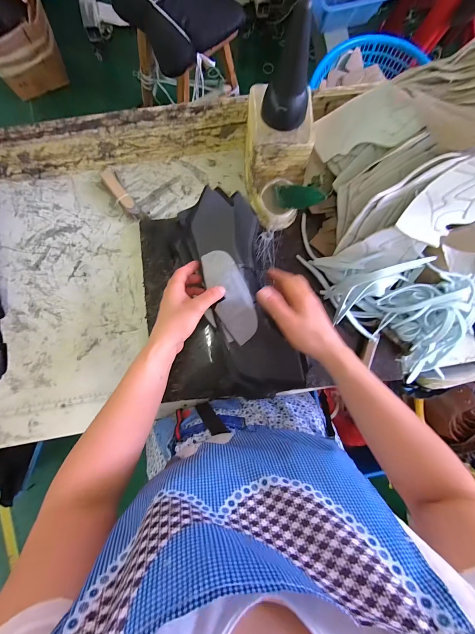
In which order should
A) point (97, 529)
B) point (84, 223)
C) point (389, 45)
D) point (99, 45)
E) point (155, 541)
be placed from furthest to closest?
point (99, 45), point (389, 45), point (84, 223), point (97, 529), point (155, 541)

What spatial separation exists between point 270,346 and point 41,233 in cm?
50.2

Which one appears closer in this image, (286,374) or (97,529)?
(97,529)

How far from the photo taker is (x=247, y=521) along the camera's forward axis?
201mm

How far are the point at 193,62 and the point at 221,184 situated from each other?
66.8 centimetres

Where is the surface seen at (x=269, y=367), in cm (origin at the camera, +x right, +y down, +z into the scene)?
(5.1, 8.1, 42.1)

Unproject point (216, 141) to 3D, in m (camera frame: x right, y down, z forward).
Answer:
(-0.043, -0.357, 0.538)

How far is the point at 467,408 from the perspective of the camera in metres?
0.699

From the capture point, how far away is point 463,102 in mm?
367

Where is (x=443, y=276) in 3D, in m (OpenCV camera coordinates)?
(0.362, -0.071, 0.466)

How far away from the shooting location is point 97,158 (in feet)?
1.741

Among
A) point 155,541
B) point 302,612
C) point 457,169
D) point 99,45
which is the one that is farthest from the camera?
point 99,45

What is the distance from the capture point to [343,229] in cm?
48.6

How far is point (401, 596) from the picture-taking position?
15.6 cm

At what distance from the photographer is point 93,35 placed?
1249 mm

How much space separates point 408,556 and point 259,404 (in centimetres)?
28.9

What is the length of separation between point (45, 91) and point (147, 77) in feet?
1.899

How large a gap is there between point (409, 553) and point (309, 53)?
1.755 metres

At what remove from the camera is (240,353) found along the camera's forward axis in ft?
1.405

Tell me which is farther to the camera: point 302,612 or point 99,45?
point 99,45

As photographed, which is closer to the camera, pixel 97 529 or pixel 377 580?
pixel 377 580

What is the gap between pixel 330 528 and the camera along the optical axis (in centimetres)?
18.8

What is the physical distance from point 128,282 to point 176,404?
10.29 inches
